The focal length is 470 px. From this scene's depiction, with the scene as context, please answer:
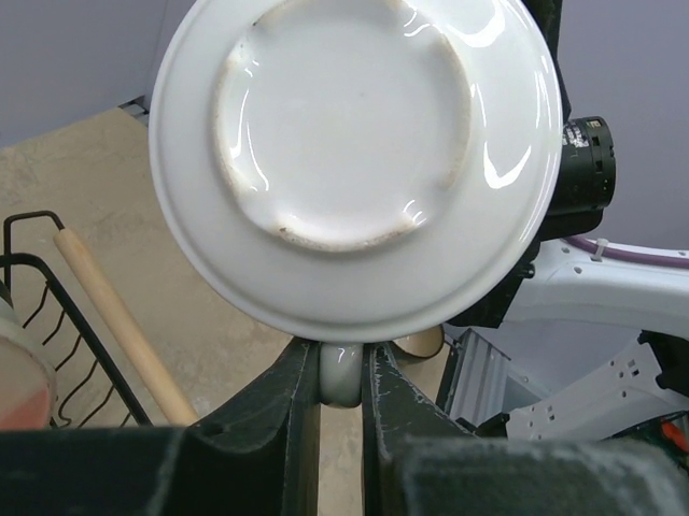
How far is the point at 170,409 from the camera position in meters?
0.327

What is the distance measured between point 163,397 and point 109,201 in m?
0.428

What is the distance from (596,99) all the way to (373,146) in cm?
59.7

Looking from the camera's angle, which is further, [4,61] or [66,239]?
[4,61]

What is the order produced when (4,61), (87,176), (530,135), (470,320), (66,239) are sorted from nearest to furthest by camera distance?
(530,135) < (470,320) < (66,239) < (4,61) < (87,176)

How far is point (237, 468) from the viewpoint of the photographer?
0.143 ft

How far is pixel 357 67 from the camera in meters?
0.105

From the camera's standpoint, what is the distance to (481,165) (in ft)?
0.337

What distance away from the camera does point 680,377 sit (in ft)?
1.227

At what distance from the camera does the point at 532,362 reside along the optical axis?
0.838 meters

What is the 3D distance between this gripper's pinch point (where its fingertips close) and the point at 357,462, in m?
0.499

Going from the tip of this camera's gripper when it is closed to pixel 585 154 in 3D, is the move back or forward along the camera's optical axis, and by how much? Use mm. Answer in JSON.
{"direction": "forward", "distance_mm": 103}

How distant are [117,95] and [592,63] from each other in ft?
2.379

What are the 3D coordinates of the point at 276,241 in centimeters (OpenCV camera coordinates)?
(-1.6, -0.4, 11.0)

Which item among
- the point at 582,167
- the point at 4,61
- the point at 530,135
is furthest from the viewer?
the point at 4,61

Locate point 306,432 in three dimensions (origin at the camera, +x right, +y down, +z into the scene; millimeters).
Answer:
(-7, 34, 90)

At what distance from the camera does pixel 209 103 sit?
0.112 m

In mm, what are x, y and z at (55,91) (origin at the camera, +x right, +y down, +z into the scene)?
(-407, -235, 671)

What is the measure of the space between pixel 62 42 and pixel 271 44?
673 mm

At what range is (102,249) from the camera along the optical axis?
61.1cm

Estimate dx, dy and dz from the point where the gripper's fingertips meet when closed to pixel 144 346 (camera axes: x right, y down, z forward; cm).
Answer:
(-14.5, 4.0, 19.6)

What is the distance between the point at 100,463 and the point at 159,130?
0.336 ft

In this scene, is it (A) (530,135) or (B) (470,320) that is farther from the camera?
(B) (470,320)

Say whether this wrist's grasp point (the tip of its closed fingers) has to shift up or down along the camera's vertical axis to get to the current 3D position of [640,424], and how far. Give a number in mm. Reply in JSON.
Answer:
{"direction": "down", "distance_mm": 136}

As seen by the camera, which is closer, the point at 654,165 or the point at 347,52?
the point at 347,52

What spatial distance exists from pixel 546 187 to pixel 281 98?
0.211 feet

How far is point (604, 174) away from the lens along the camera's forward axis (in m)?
0.252
